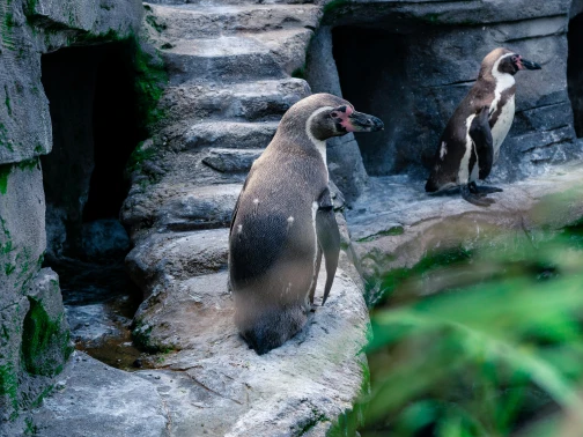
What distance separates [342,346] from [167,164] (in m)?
1.83

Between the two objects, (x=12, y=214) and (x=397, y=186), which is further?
(x=397, y=186)

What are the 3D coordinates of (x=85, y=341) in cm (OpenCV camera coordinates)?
(-89, 53, 361)

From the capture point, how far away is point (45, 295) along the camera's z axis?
112 inches

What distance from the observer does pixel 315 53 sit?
6.18 metres

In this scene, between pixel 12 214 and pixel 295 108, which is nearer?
pixel 12 214

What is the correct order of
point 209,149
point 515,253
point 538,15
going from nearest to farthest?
point 209,149 < point 515,253 < point 538,15

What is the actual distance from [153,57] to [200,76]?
0.30 meters

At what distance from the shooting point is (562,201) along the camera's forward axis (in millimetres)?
989

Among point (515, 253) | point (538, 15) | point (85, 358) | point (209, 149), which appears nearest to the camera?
point (85, 358)

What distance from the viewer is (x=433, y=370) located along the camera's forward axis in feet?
2.43

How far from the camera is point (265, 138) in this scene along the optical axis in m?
4.62

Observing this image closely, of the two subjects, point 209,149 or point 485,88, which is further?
point 485,88

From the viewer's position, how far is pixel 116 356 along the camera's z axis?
343 cm

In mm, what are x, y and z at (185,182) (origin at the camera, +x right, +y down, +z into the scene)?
(-565, -195, 4451)

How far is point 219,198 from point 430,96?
3216 millimetres

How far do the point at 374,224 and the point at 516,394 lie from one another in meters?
4.95

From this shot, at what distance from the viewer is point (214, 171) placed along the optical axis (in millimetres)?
4501

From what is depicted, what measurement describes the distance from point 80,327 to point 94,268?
4.24 feet

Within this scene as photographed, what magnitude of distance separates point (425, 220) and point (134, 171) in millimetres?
2129

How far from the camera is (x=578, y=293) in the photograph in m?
0.71

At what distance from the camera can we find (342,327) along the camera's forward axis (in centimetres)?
337

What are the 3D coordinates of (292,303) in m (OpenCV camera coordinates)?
(0.00, 0.33, 3.21)
